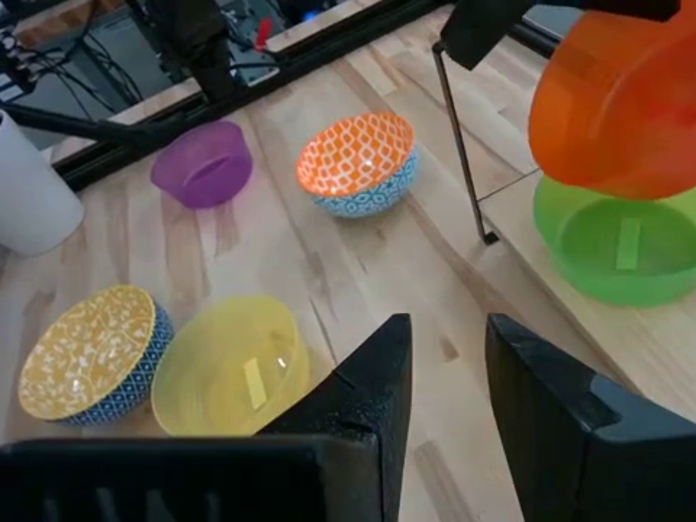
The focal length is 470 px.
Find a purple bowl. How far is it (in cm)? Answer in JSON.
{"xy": [181, 168], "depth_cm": 58.7}
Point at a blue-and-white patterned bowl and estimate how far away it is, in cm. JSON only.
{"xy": [366, 203], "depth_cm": 42.4}
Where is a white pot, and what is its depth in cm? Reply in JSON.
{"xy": [18, 205], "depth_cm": 54.2}
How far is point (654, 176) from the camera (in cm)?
23.9
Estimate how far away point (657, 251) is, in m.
0.306
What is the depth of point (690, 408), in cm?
24.7
